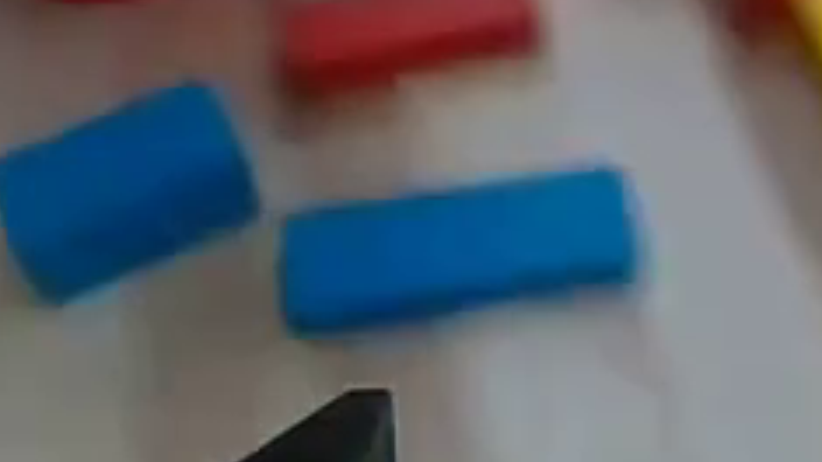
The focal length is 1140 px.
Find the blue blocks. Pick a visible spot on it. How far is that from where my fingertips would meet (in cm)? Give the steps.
Where the fingertips would meet: at (633, 442), depth ≈ 10.9 cm
Blue blocks: at (459, 243), depth ≈ 28.7 cm
Forward = object depth - fingertip depth = 28.7 - 10.9 = 17.8 cm
Right of the fingertips ≈ -2.7 cm
Down from the fingertips ≈ -2.0 cm
Straight-line distance = √(forward² + right² + down²) = √(17.8² + (-2.7)² + (-2.0)²) = 18.1 cm
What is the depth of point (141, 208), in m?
0.28
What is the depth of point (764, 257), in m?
0.30
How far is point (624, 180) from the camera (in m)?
0.30
